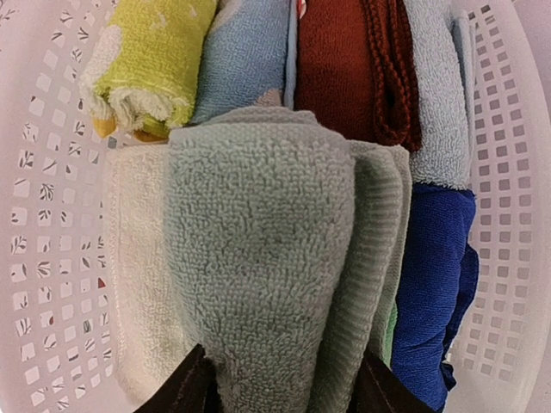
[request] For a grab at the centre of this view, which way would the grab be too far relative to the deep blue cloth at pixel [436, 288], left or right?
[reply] Left.
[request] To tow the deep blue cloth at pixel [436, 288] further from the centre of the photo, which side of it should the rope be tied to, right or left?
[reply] Right.
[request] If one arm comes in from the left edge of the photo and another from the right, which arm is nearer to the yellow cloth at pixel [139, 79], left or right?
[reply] Left.
